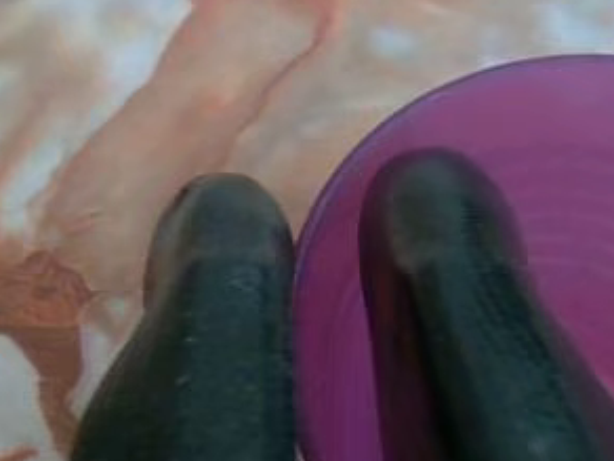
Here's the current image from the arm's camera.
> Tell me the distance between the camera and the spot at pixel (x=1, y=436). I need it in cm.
18.3cm
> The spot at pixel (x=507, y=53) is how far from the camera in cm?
23.0cm
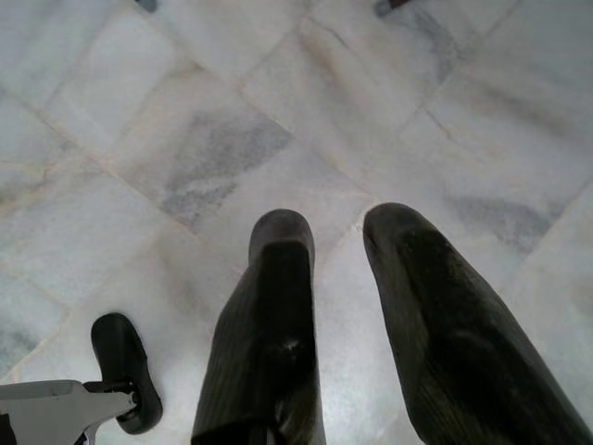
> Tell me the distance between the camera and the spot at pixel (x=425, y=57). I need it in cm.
73.0cm
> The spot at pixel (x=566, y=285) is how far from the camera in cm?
68.9cm
